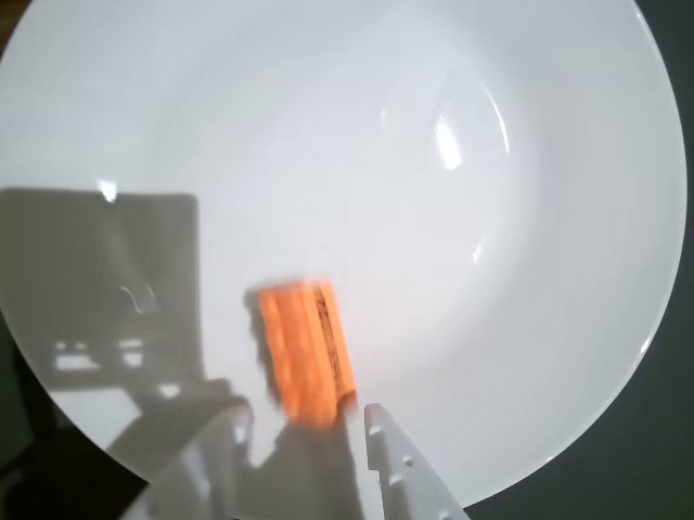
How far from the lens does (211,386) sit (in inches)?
4.42

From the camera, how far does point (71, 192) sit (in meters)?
0.116

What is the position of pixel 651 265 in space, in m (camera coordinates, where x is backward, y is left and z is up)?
(-0.099, -0.089, 0.005)

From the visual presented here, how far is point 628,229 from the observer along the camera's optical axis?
4.07 inches

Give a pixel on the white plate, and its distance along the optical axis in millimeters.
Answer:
[488, 216], 120 millimeters

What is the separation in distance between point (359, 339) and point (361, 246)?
0.030m

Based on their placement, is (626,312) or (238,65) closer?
(626,312)

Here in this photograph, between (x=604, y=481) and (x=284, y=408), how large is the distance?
102 mm

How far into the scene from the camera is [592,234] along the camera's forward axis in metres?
0.107

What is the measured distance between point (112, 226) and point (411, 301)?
0.096 metres

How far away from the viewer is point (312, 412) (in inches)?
4.20

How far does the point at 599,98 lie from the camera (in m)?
0.110

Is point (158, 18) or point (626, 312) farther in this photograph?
point (158, 18)

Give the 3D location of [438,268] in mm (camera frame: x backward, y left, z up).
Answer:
(-119, -39, 5)

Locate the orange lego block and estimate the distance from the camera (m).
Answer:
[306,348], 0.108 m

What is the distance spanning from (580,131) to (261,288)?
108 millimetres

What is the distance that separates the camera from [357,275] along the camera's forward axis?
120 millimetres

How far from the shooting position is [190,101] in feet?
0.422
